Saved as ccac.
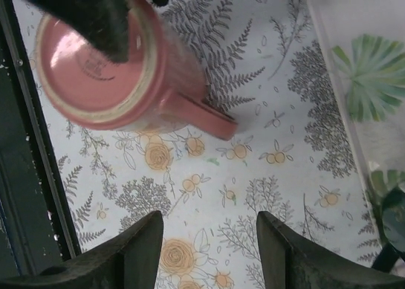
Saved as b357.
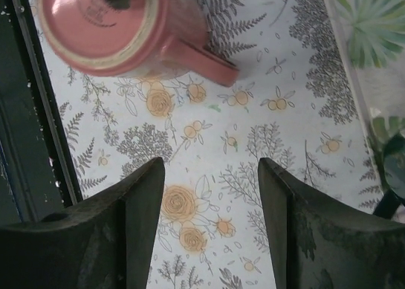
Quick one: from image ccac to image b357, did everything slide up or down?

up

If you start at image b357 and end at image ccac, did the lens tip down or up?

up

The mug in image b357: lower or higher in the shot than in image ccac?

higher

